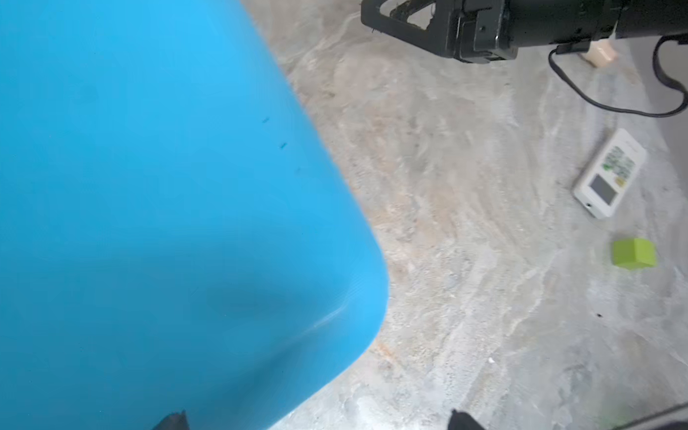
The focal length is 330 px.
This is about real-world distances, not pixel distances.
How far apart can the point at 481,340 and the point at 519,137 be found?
0.26m

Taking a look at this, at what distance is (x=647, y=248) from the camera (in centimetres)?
46.2

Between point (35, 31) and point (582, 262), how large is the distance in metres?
0.55

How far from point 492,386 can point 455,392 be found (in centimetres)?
4.6

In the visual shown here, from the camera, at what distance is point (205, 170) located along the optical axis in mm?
128

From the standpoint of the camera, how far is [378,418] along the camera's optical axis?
0.34m

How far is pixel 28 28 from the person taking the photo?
0.401ft

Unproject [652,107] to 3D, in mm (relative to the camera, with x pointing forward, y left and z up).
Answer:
(562, -471, 152)

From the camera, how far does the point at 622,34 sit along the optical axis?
226 mm

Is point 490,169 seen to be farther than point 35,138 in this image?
Yes

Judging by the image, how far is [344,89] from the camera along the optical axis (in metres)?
0.43

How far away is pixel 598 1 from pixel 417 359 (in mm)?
310

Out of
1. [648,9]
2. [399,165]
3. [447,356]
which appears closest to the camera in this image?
[648,9]

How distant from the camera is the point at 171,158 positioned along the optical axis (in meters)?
0.12

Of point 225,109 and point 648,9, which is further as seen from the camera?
point 648,9

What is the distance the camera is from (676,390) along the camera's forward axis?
0.44m

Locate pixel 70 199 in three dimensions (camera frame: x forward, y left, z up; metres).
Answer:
(0.110, 0.096, 0.005)
